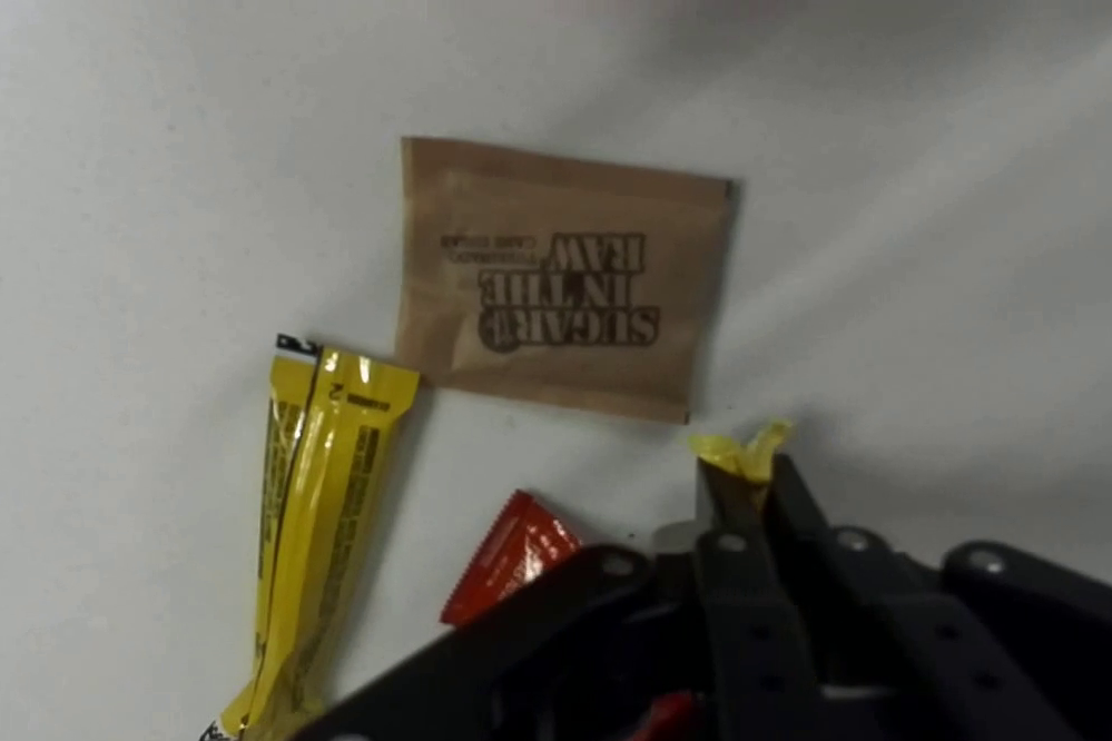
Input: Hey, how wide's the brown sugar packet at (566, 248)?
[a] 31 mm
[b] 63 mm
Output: b
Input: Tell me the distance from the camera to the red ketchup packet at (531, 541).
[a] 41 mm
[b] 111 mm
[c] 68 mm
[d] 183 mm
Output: d
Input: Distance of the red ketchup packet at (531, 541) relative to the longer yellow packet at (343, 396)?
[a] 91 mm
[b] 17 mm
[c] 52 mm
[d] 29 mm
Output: c
